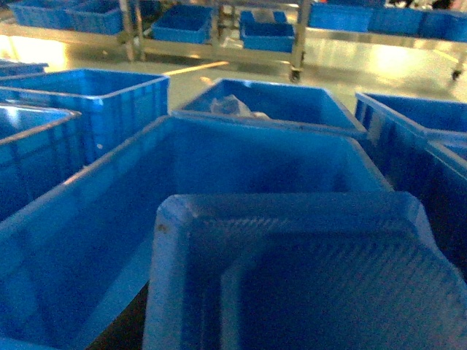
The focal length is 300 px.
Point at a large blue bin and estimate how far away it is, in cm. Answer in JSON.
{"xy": [310, 111], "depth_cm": 91.7}
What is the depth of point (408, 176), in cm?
54.0
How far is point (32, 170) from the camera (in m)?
0.399
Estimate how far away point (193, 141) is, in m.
0.517
